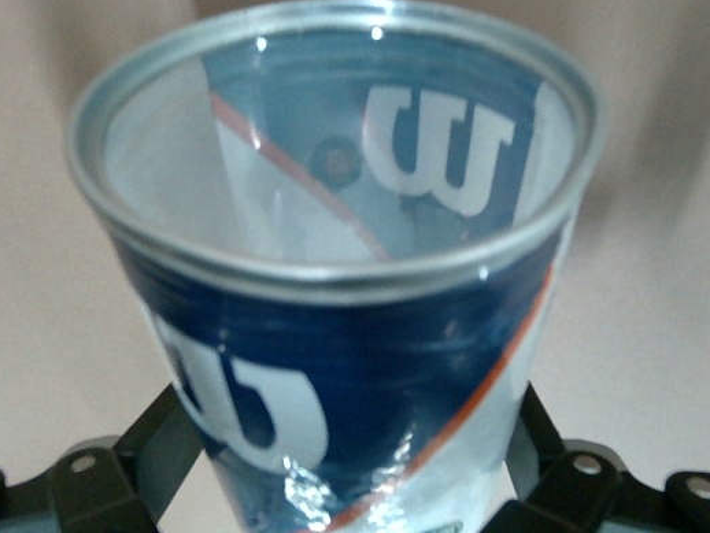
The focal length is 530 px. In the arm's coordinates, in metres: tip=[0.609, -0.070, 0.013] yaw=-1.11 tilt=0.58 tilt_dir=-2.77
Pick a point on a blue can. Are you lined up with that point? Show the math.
Blue can: at (333, 187)
Going straight down, the gripper lands at: (358, 352)
Error right in the picture: about -0.002 m
Error up in the picture: about 0.074 m
Picture right, in the arm's axes = (cos(yaw), sin(yaw)) = (cos(-1.11), sin(-1.11)) = (0.445, -0.896)
Picture up, in the arm's axes = (-sin(yaw), cos(yaw)) = (0.896, 0.445)
Move = error right * picture right + error up * picture up = -0.002 * (0.445, -0.896) + 0.074 * (0.896, 0.445) = (0.065, 0.035) m
Target = tip + move = (0.609, -0.070) + (0.065, 0.035) = (0.674, -0.035) m
Length of the move = sqrt(0.065^2 + 0.035^2) = 0.074 m
Lined up (within 0.02 m)? 0.074 >= 0.02, so no
